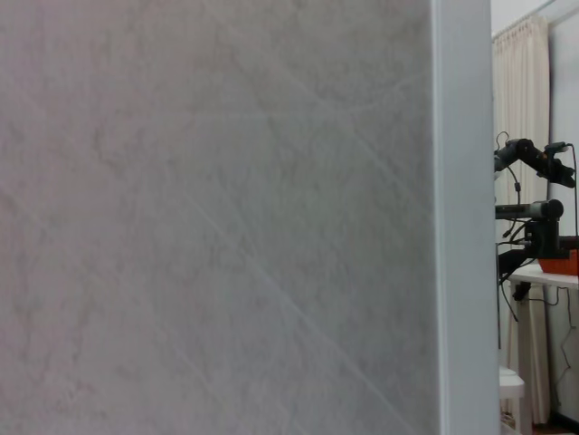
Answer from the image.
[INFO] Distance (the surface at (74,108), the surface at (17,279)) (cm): 15.4
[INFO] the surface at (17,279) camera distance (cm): 46.8
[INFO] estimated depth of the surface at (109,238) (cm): 48.1
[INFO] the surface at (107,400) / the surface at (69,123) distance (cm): 24.1
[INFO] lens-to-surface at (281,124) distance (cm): 50.8
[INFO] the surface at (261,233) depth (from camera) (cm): 50.3
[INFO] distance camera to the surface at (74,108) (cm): 47.8
